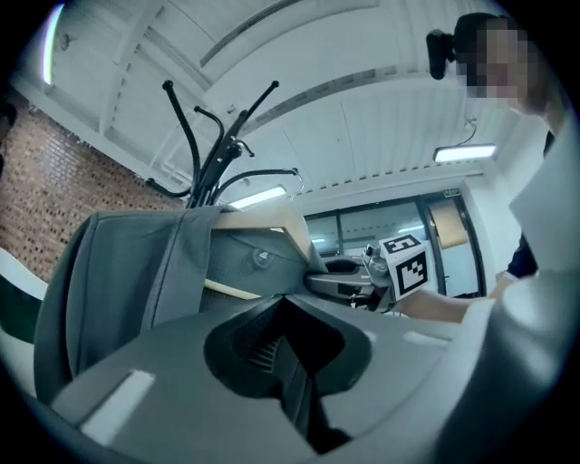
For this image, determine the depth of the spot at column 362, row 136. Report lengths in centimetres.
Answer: 145.0 centimetres.
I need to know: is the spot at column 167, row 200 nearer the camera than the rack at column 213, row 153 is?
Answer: No.
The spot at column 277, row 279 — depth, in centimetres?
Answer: 18.5 centimetres.
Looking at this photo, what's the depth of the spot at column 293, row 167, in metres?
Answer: 2.084 metres.
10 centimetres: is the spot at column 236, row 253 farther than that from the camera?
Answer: Yes.
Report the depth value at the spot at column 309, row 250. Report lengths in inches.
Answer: 8.7 inches.
